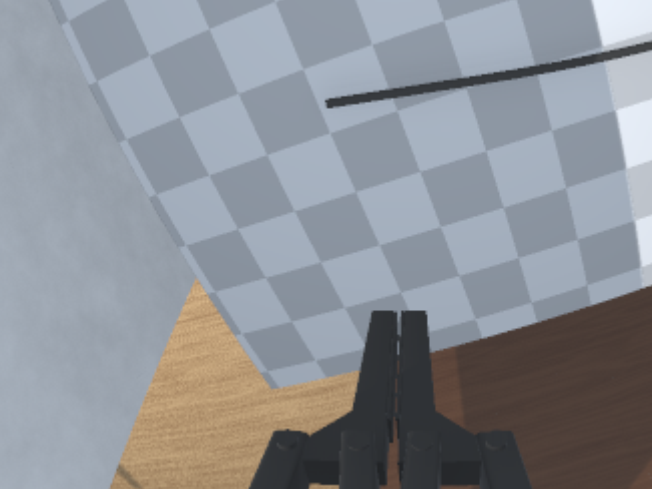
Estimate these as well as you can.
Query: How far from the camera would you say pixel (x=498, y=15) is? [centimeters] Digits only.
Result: 32.2
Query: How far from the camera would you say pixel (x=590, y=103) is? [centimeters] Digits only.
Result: 34.5
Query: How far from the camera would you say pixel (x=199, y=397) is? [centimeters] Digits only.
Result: 152.9
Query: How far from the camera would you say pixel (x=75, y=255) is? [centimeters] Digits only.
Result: 56.8
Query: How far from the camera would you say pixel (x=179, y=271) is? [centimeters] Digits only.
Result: 75.4
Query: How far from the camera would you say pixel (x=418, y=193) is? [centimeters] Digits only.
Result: 39.7
